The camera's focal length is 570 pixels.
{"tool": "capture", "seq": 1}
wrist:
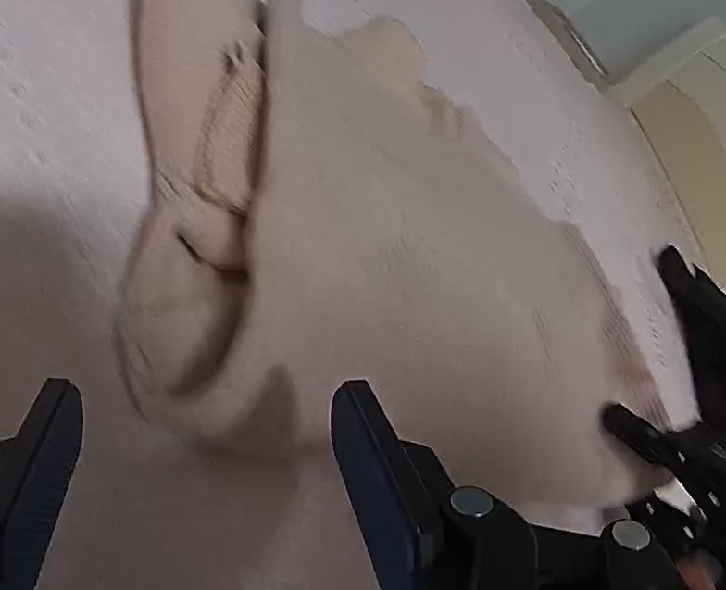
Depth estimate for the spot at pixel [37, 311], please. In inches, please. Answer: approx. 6 inches
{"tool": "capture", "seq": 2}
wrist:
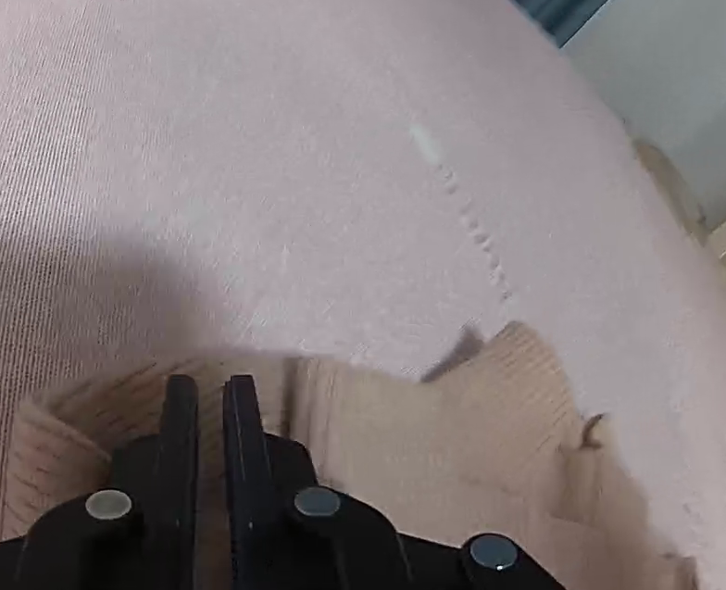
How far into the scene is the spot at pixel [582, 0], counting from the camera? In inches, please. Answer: approx. 71 inches
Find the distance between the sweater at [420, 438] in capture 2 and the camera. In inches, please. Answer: approx. 8 inches
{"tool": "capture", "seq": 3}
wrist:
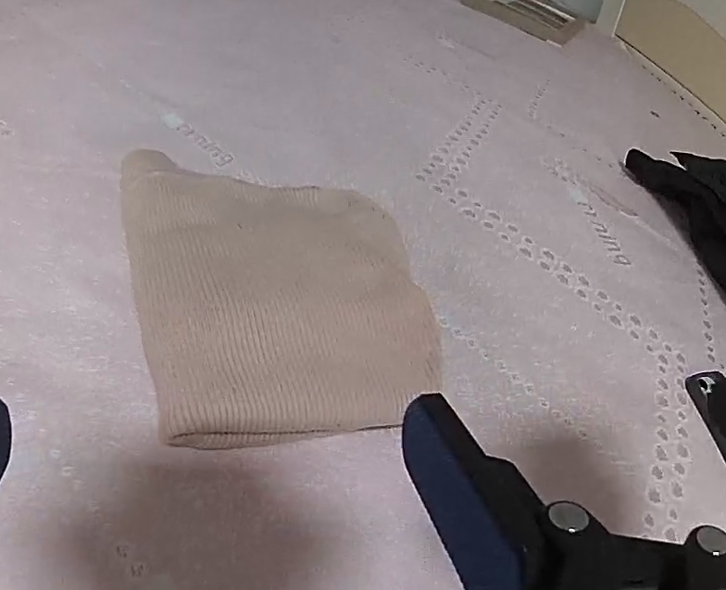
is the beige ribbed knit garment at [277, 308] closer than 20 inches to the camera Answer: yes
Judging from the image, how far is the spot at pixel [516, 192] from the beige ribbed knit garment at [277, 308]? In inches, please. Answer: approx. 18 inches
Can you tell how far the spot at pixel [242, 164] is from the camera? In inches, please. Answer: approx. 23 inches
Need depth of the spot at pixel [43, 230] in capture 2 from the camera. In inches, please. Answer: approx. 6 inches
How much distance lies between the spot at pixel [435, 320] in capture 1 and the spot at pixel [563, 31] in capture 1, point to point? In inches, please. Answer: approx. 60 inches
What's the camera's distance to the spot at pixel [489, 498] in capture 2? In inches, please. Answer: approx. 8 inches
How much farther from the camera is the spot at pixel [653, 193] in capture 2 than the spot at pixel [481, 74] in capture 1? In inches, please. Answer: 20 inches
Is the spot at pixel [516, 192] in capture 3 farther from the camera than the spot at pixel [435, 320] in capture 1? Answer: yes
